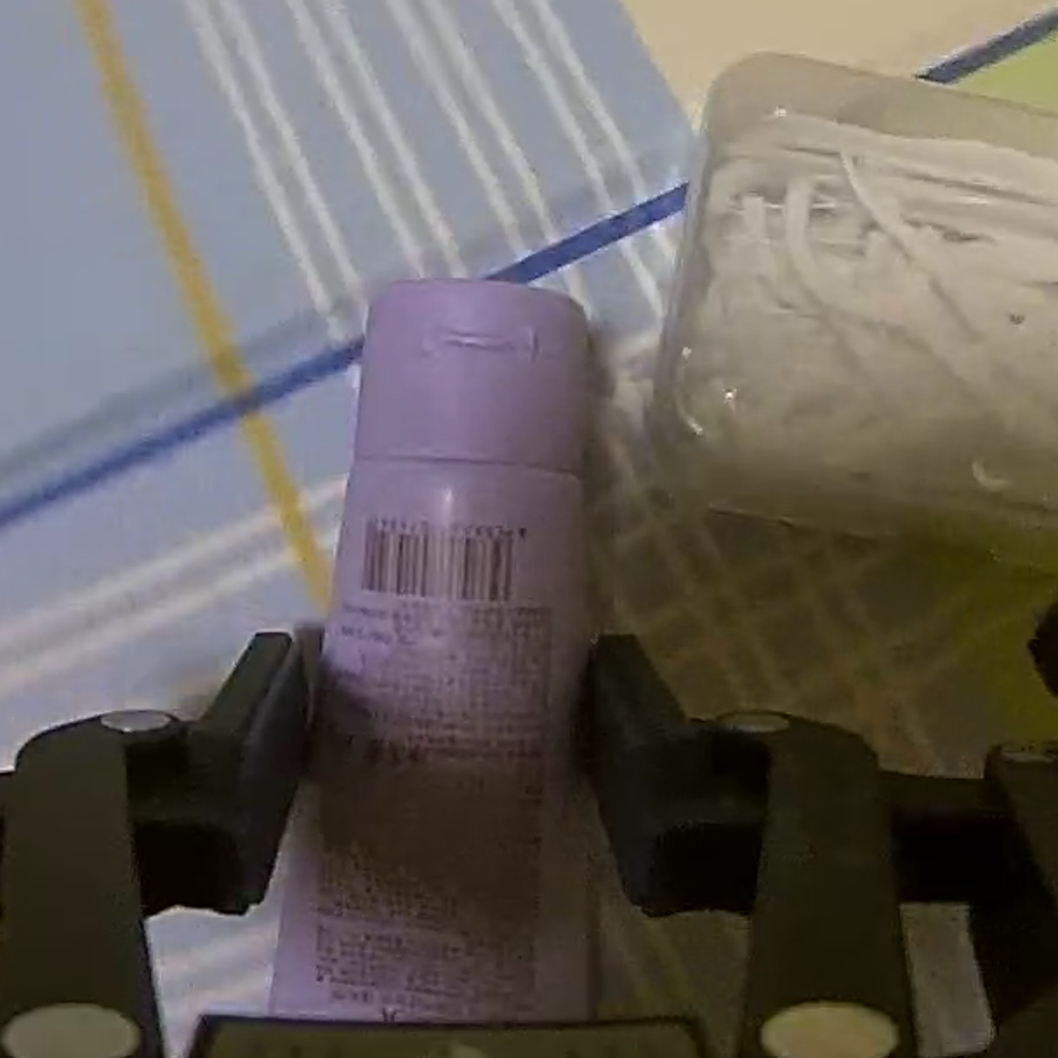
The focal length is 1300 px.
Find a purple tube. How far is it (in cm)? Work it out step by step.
Location: (462, 502)
Endpoints: (319, 646), (587, 657)
Size in the image = sqrt((587 - 319)^2 + (657 - 646)^2) = 268 px
Physical size: about 3.1 cm
Depth = focal length * physical size / size in the image = 1300 * 3.1 / 268 = 15.0 cm
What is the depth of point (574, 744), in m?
0.144
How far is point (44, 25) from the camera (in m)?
0.201
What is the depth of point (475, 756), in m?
0.139
